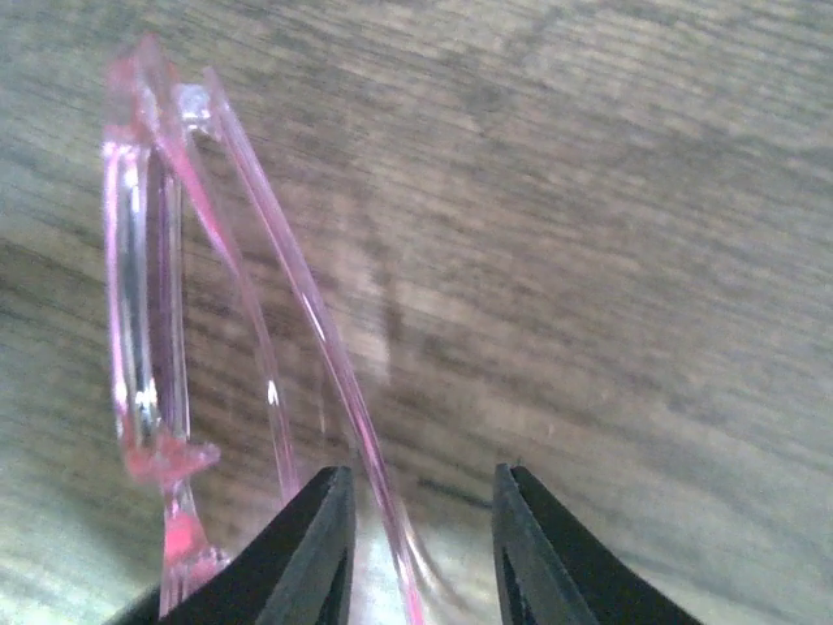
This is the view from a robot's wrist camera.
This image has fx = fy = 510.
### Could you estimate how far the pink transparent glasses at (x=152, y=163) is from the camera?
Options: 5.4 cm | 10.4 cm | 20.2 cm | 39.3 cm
10.4 cm

